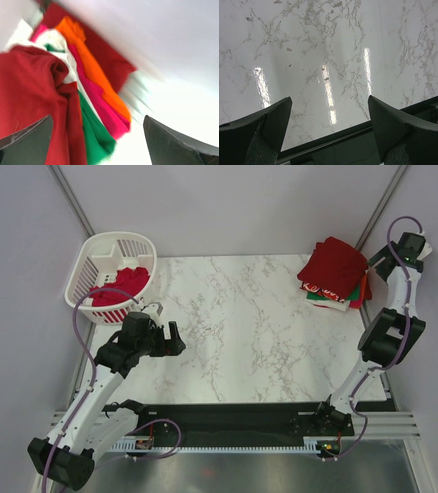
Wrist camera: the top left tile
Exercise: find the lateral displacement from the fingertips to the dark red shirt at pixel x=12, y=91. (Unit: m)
Around 0.112 metres to the left.
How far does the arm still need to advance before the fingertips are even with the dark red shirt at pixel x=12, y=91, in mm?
The dark red shirt at pixel x=12, y=91: 67 millimetres.
